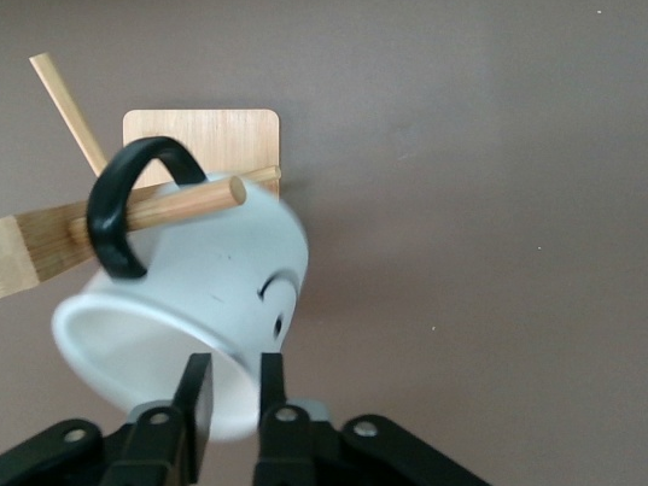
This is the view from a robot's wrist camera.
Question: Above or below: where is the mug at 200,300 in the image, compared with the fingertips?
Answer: Above.

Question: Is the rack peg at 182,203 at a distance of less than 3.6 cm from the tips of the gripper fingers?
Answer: Nope.

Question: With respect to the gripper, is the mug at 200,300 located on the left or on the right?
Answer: Left.

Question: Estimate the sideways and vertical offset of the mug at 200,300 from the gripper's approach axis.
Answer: Left: 14 mm; up: 25 mm.

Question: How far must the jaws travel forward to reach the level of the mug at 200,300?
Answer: 13 mm.

